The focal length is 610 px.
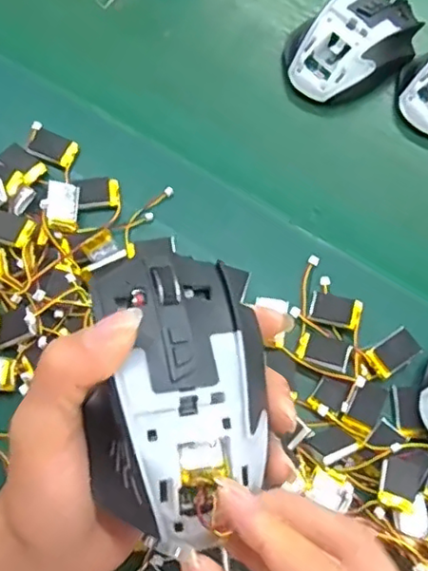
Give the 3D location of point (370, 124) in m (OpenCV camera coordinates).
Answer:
(0.119, -0.122, 0.468)

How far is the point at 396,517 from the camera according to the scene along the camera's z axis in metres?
0.34

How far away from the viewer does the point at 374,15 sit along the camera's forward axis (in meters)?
0.46

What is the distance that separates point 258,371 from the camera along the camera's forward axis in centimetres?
24.6

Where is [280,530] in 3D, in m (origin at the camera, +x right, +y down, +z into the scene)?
(0.022, 0.082, 0.201)

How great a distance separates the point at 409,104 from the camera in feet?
1.51

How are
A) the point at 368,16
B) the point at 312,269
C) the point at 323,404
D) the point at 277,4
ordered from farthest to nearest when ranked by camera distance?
the point at 277,4 > the point at 368,16 > the point at 312,269 > the point at 323,404

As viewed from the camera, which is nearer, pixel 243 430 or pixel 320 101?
pixel 243 430

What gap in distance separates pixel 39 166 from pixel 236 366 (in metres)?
0.26

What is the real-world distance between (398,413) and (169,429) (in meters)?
0.20

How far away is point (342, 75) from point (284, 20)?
0.09m

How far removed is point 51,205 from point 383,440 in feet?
0.83

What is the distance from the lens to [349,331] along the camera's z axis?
1.277 ft

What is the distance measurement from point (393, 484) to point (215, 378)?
16.7 centimetres

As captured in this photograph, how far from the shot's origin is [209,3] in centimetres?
50.9

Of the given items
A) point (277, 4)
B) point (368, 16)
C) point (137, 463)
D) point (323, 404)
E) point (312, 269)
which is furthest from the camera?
point (277, 4)

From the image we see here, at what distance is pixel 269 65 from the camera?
1.594 feet

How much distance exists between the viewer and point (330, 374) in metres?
0.37

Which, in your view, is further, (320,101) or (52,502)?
(320,101)

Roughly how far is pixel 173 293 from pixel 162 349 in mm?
25

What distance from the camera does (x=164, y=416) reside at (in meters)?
0.22

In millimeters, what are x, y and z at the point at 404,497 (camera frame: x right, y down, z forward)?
(104, 117, 332)
